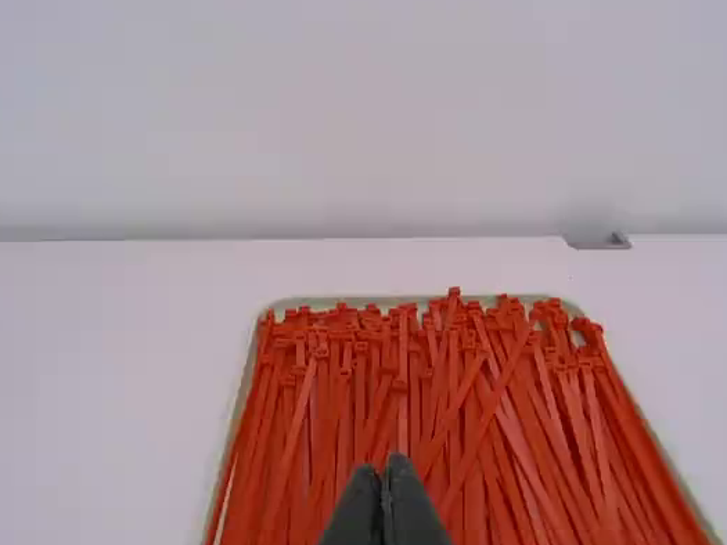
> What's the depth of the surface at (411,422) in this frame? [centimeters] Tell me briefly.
The distance between the lens and the surface at (411,422) is 32.3 cm.
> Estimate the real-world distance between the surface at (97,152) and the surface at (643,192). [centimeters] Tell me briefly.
A string stretched from the surface at (97,152) to the surface at (643,192) would measure 56.3 cm.
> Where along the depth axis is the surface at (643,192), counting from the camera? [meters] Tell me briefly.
From the lens, the surface at (643,192) is about 0.574 m away.
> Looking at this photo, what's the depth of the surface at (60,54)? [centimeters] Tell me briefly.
The estimated depth of the surface at (60,54) from the camera is 49.3 cm.
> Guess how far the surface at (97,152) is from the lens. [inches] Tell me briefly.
From the lens, the surface at (97,152) is about 21.2 in away.
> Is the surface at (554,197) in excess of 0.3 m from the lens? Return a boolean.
true
